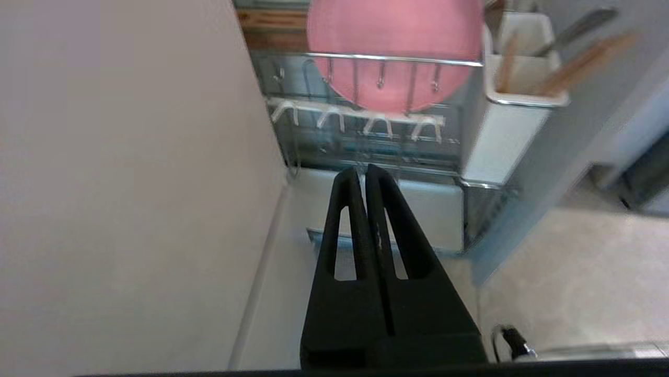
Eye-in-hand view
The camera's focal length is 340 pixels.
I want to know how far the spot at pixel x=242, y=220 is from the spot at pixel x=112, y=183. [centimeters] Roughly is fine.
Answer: 18 centimeters
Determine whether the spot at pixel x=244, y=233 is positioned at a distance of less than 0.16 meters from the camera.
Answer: nope
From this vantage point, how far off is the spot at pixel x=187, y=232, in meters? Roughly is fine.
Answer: 0.28 meters
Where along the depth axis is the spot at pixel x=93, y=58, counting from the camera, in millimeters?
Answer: 182 millimeters
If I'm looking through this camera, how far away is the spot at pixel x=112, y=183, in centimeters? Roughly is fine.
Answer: 20 centimeters
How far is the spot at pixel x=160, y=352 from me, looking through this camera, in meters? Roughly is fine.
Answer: 0.25 meters
